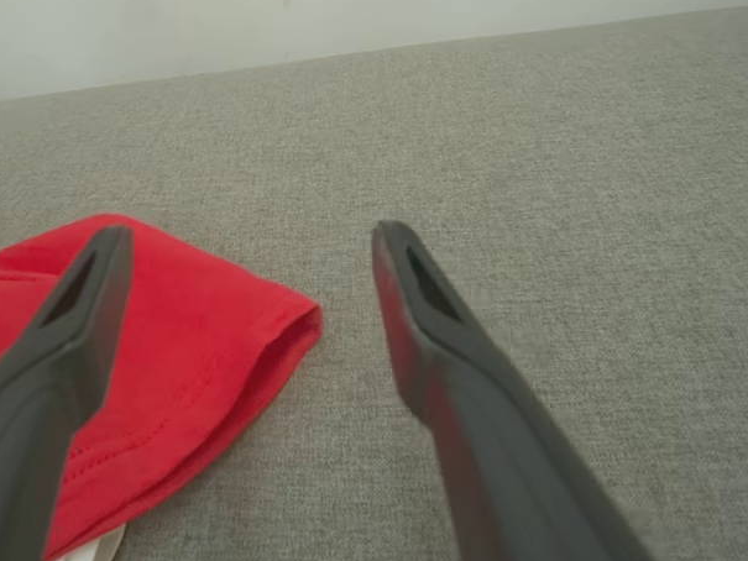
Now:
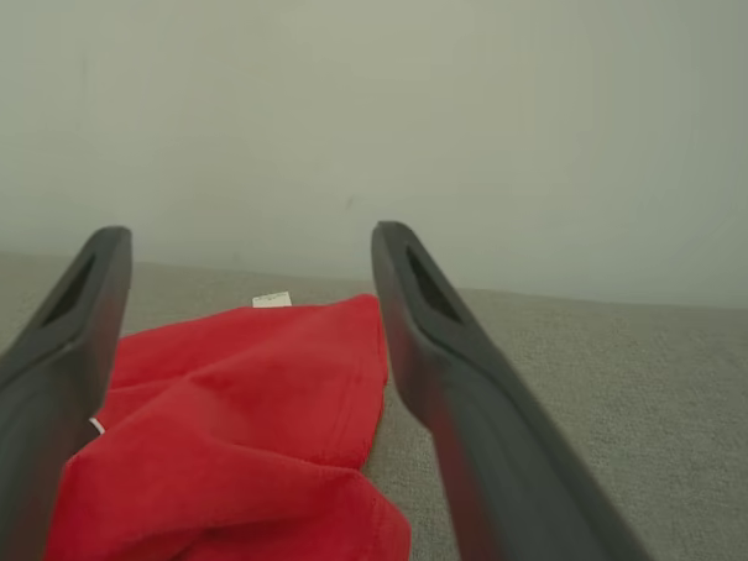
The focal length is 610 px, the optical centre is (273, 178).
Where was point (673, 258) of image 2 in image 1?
out of view
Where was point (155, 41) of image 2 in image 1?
out of view
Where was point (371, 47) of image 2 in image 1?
out of view
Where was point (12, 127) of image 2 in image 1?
out of view
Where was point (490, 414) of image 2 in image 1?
on the gripper
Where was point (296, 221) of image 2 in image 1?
[237, 28]
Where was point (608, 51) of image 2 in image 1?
out of view
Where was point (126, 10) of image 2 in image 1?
out of view
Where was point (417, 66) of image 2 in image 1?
out of view
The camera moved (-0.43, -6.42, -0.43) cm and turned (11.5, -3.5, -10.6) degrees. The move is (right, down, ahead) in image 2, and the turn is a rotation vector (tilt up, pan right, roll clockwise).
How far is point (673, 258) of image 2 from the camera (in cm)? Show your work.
Same point in image 1: out of view, so can't triangulate
Estimated depth ≈ 48.9 cm
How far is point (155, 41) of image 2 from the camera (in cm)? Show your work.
Same point in image 1: out of view, so can't triangulate
Estimated depth ≈ 54.3 cm
